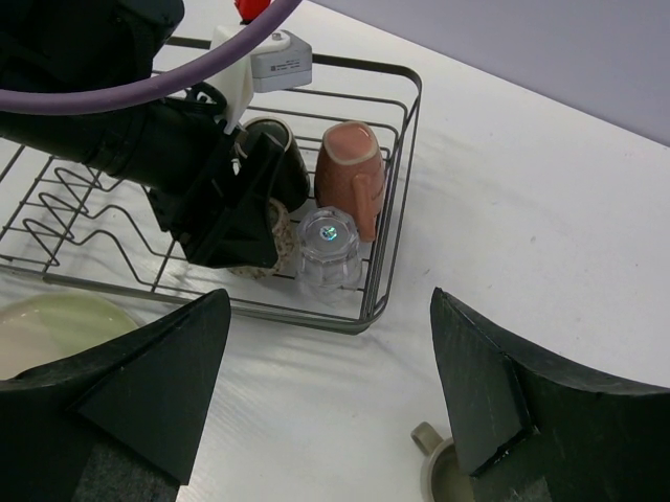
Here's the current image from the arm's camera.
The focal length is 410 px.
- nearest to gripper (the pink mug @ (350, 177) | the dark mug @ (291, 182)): The pink mug.
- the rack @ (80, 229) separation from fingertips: 389mm.
